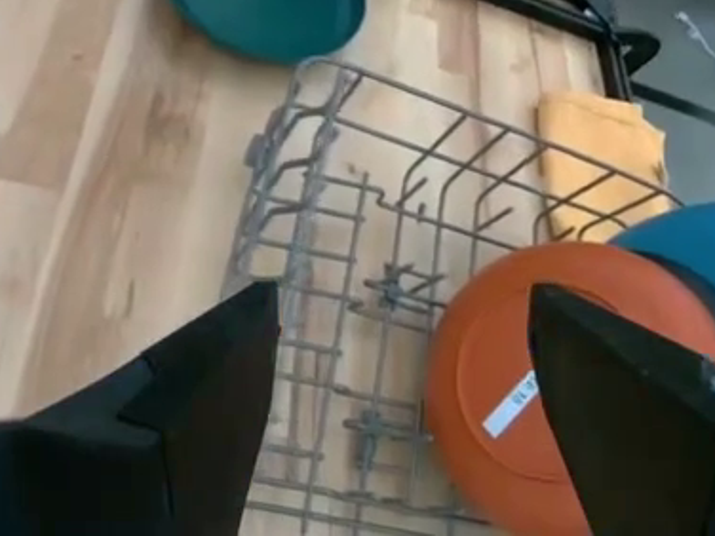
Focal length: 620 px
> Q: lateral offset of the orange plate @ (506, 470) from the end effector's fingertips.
8.7 cm right
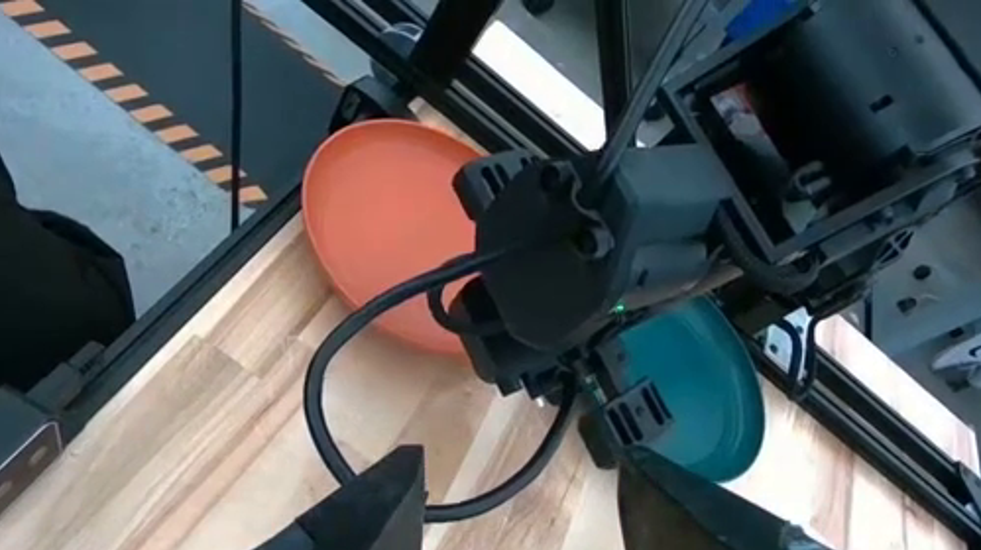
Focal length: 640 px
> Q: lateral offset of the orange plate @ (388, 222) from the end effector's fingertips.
6.5 cm left
